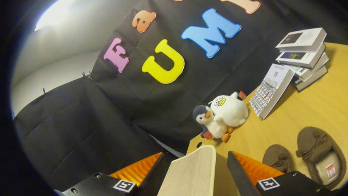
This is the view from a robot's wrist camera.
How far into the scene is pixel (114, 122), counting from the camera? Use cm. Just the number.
102.1
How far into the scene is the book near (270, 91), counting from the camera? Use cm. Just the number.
40.5
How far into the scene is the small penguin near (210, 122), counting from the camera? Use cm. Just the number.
58.2
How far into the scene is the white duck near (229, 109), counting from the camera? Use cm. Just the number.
54.0
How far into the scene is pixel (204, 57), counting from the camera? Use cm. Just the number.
81.2
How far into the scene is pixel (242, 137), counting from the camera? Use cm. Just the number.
46.1
